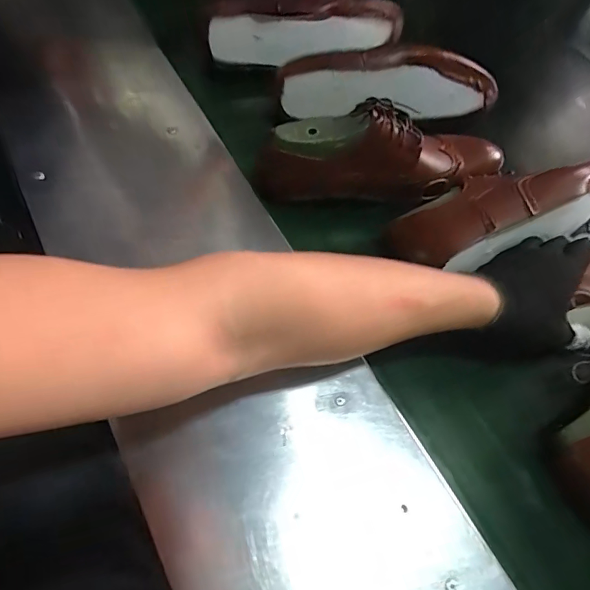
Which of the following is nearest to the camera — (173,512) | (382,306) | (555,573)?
(382,306)

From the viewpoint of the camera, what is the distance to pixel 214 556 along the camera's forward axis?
33.6cm

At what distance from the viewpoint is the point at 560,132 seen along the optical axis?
3.630 ft

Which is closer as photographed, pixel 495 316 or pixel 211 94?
pixel 495 316

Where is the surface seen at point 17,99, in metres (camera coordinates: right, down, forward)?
(-0.345, -0.243, 0.556)

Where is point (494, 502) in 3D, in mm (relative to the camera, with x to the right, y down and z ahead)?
(193, 201, 432)

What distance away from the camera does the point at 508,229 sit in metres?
0.430

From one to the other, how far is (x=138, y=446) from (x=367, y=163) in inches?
13.91

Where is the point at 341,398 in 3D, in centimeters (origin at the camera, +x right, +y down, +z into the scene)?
(4.1, 9.1, 39.5)

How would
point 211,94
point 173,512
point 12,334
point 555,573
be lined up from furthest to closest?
point 211,94 > point 555,573 > point 173,512 > point 12,334

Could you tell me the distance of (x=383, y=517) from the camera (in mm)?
352

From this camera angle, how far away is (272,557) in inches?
13.20

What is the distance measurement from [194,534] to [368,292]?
22.9 cm

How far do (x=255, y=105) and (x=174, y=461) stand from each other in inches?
19.85

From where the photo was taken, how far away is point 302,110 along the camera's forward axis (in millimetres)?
561

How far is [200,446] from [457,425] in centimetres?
25.9

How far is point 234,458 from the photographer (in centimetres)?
36.3

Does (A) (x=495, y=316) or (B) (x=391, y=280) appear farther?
(A) (x=495, y=316)

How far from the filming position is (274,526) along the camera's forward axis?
0.345 metres

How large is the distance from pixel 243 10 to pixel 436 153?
1.014 feet

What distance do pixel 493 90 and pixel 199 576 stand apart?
0.612 meters

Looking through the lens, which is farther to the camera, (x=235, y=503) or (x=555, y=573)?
(x=555, y=573)

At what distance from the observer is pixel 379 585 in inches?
13.05
